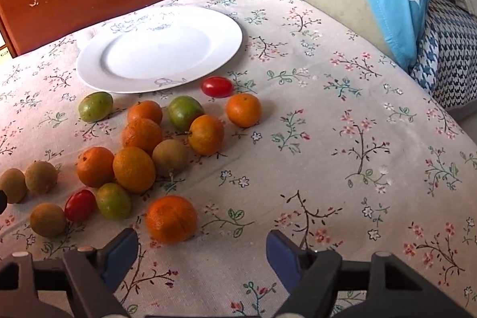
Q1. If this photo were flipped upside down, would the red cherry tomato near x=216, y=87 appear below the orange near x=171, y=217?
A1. Yes

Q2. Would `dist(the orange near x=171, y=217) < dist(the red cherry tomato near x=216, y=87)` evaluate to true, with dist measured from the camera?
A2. Yes

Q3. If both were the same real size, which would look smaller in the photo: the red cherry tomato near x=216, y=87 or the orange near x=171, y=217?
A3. The red cherry tomato

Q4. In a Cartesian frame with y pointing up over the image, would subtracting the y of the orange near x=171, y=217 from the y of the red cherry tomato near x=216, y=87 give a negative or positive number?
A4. Positive

